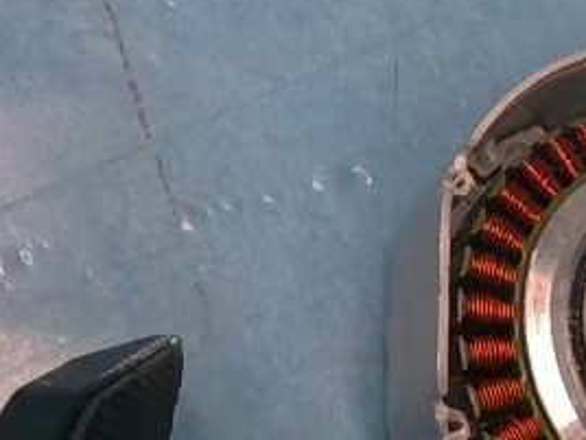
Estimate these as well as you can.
what's the real distance the surface at (283, 397) to the surface at (287, 384)
[centimetres]
Answer:
Best guess: 0.2cm.
For this image, determine the depth of the surface at (36, 195). [centimetres]
Answer:
I'd say 14.1cm.
How far is the surface at (184, 305) from where the picture was taken? [centimetres]
Answer:
That's 14.0cm.
